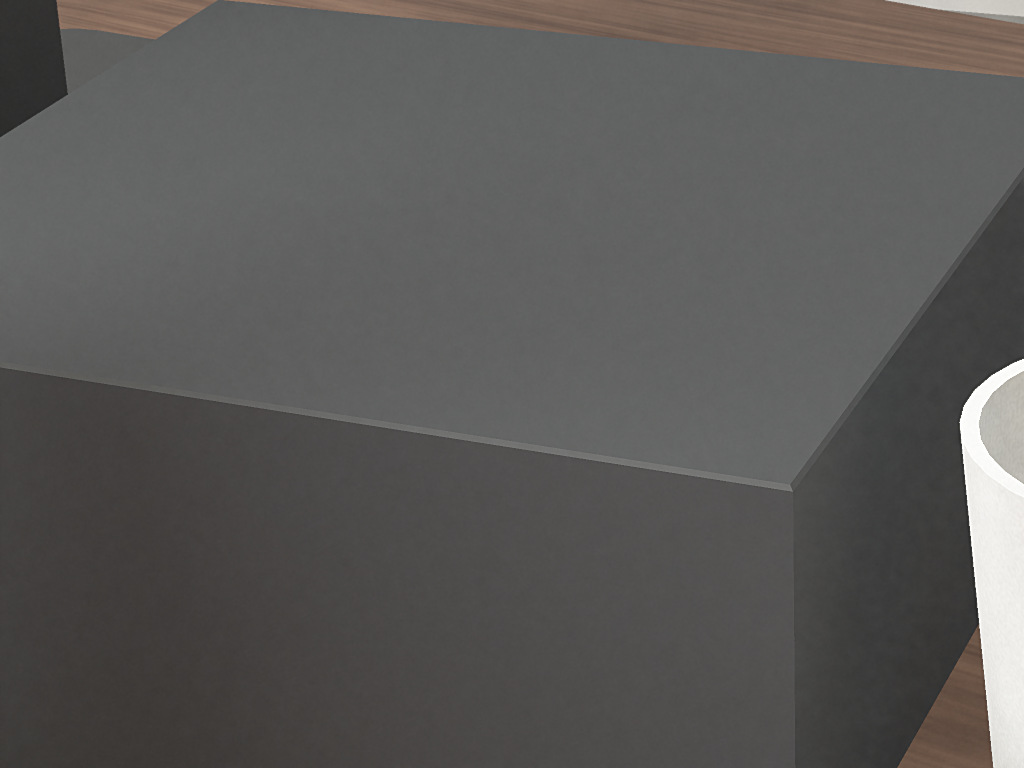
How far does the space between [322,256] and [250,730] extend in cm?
9.5

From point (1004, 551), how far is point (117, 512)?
172 mm

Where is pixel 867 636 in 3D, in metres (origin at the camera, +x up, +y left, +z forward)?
(-0.046, -0.065, 0.535)

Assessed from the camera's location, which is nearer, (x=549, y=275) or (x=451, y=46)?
(x=549, y=275)

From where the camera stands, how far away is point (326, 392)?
1.707 ft

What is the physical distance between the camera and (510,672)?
0.52m

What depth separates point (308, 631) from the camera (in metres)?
0.54

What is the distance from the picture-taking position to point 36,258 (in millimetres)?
582

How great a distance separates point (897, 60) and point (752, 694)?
1.545 ft

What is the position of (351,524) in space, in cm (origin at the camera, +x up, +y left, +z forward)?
(-2.5, 2.9, 52.0)

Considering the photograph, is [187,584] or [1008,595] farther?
[187,584]

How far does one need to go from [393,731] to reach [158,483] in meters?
0.06

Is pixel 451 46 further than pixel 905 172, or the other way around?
pixel 451 46

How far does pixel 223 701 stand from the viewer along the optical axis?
55.1 centimetres

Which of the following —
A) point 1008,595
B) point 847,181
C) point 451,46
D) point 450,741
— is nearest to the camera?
point 1008,595

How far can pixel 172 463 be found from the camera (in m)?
0.53

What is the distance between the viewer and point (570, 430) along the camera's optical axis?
1.647 ft

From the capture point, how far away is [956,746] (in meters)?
0.58

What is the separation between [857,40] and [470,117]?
34.0cm

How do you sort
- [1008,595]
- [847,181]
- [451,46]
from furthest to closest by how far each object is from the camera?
1. [451,46]
2. [847,181]
3. [1008,595]

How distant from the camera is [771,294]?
0.55 meters

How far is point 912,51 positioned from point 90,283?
0.44 meters

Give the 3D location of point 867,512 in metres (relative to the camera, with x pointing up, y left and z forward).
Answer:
(-0.023, -0.064, 0.523)
